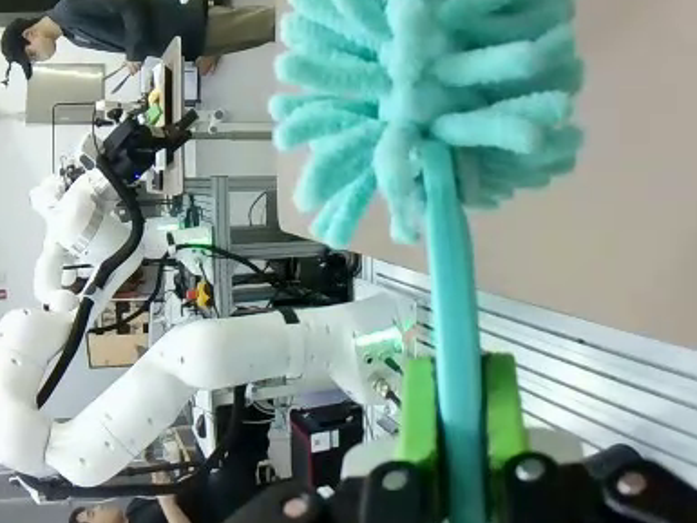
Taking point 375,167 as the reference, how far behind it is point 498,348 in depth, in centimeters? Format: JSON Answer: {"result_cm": 70.5}
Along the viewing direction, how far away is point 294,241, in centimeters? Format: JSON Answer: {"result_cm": 266.9}
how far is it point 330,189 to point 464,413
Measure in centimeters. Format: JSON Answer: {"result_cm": 6.8}
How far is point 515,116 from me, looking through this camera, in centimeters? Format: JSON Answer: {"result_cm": 13.9}
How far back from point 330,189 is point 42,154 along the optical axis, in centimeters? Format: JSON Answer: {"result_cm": 498.3}
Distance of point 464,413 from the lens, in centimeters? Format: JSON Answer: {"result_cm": 12.9}
